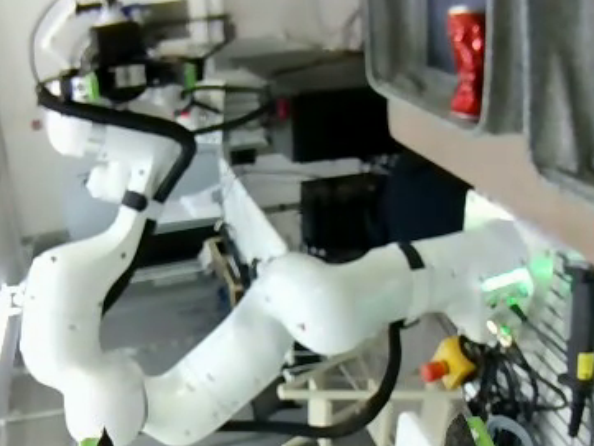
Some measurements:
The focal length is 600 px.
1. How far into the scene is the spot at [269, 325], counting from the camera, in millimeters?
approximately 813 millimeters
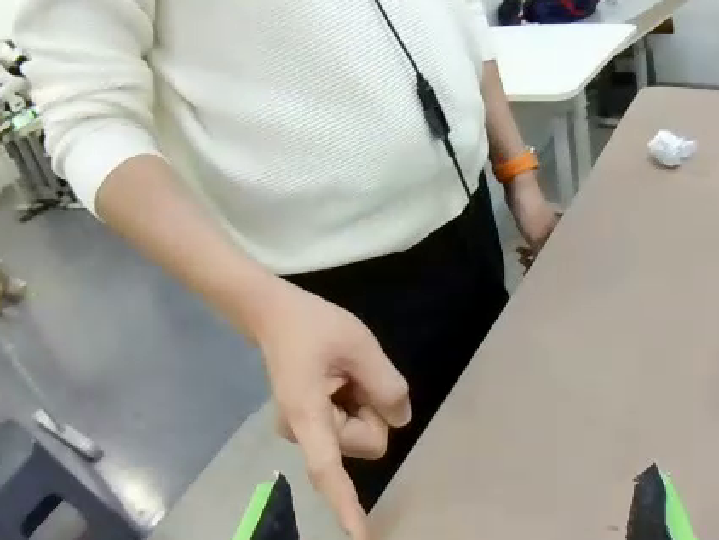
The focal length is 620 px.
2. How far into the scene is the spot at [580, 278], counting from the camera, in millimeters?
approximately 594 millimeters
